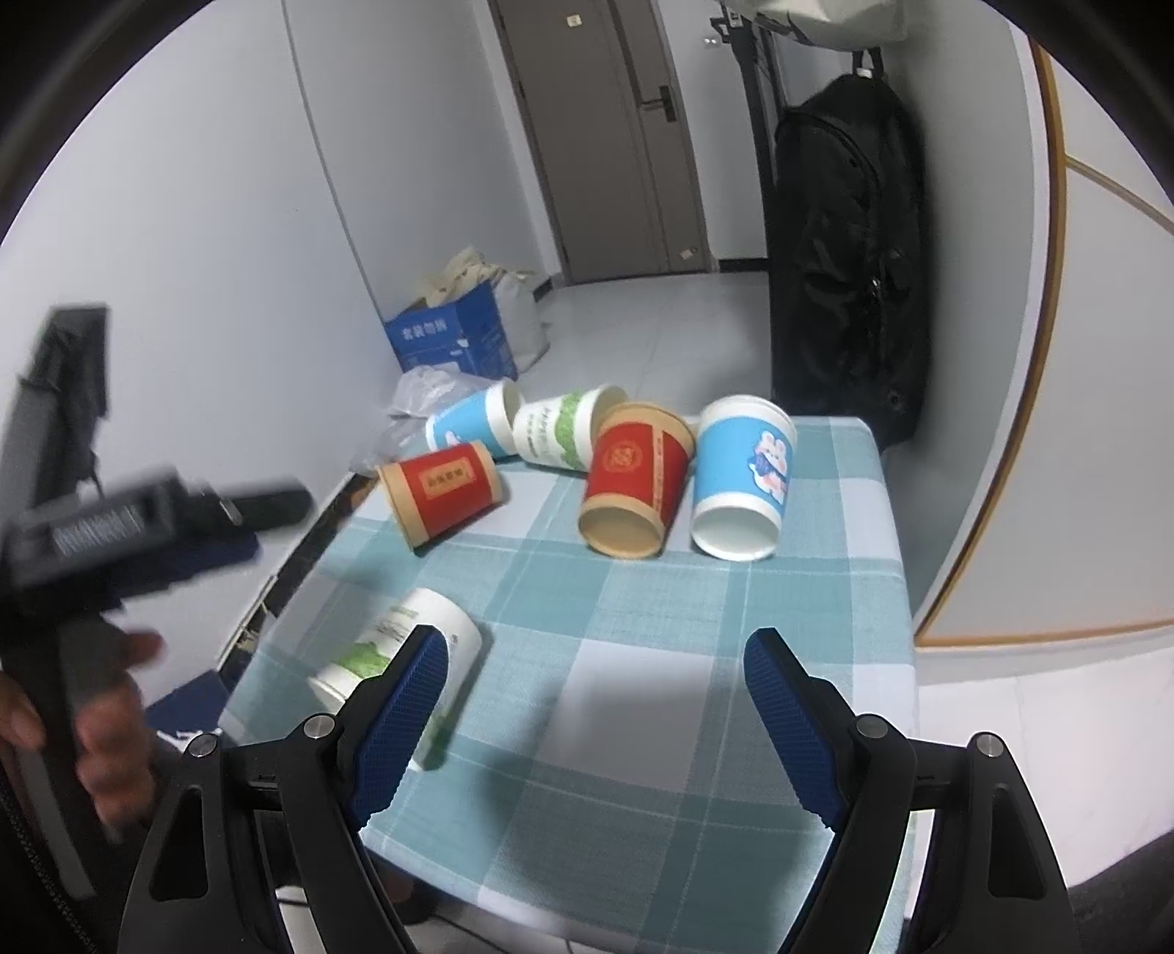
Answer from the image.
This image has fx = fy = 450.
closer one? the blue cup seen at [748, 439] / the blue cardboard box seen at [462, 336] blue cup
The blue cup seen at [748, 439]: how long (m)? 0.106
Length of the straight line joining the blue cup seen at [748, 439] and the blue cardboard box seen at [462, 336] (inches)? 48.3
